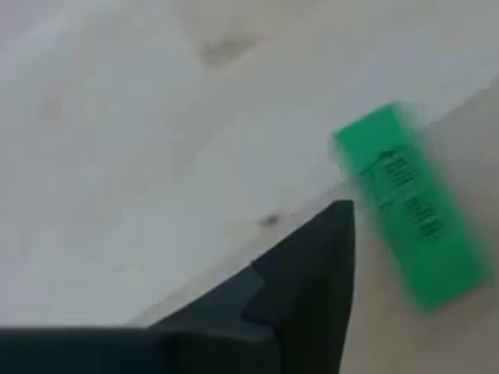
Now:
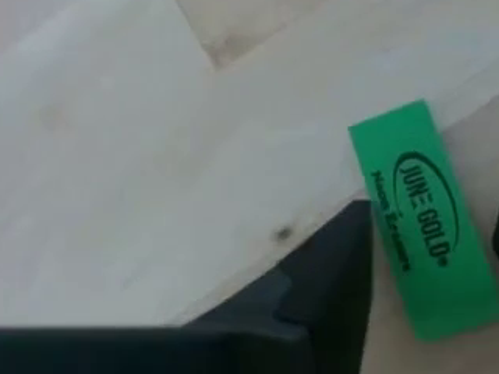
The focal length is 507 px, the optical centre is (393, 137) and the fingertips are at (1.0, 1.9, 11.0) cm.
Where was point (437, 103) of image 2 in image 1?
[412, 107]
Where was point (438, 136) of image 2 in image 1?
[416, 135]
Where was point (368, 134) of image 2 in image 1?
[352, 134]
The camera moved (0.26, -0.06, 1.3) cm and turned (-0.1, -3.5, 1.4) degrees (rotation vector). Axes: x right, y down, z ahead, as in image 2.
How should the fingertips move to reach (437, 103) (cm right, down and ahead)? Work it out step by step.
Match in image 1: (412, 107)
Lens distortion: small
With the camera's turn undone = (412, 107) rotated by (0.1, 3.5, -1.4) degrees = (442, 105)
Parallax in x = 442 - 437 = 5 px, too small to triangulate
Depth by eye ≈ 11.1 cm
Right of the camera = (x - centre x) · depth / focal length = (437 - 393) · 11.1 / 507 = 1.0 cm
Down from the camera = (y - centre y) · depth / focal length = (103 - 137) · 11.1 / 507 = -0.7 cm
Offset = (right, down, depth) - fingertips = (1.0, -0.7, 11.1) - (1.0, 1.9, 11.0) = (0.0, -2.6, 0.1) cm
If I closed now, would that point be between the fingertips? no
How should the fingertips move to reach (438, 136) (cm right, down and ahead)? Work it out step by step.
Match in image 1: (416, 135)
Lens distortion: small
With the camera's turn undone = (416, 135) rotated by (0.1, 3.5, -1.4) degrees = (447, 133)
Parallax in x = 447 - 438 = 9 px, too small to triangulate
Depth by eye ≈ 10.4 cm
Right of the camera = (x - centre x) · depth / focal length = (438 - 393) · 10.4 / 507 = 0.9 cm
Down from the camera = (y - centre y) · depth / focal length = (136 - 137) · 10.4 / 507 = 0.0 cm
Offset = (right, down, depth) - fingertips = (0.9, 0.0, 10.4) - (1.0, 1.9, 11.0) = (-0.1, -1.9, -0.6) cm
If I closed now, would that point be between the fingertips? no
